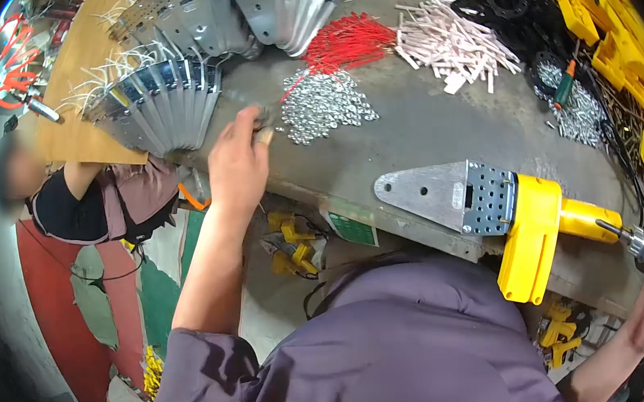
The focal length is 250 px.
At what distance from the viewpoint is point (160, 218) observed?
86.2cm

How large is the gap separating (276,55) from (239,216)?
23.5cm

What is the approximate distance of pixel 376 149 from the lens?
0.861 ft

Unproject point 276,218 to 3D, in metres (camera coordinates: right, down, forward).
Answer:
(-0.225, 0.086, 1.206)

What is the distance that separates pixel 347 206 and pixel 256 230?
1.110 meters

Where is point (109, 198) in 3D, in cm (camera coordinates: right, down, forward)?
(-73.1, -3.0, 62.6)

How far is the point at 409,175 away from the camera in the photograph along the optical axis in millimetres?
233

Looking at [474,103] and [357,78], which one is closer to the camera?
[474,103]

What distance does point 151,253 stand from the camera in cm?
171.6

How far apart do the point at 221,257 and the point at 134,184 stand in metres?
0.747

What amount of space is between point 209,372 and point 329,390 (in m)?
0.116

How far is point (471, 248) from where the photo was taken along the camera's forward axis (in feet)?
0.718

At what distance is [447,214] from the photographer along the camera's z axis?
214 mm

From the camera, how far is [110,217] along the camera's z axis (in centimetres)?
64.1

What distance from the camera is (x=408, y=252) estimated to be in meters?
0.358

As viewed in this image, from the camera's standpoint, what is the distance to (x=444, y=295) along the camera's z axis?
9.87 inches

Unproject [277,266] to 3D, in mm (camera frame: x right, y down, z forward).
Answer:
(-224, 326, 1201)

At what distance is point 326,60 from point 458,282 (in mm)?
316

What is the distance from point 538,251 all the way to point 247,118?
30.5 centimetres
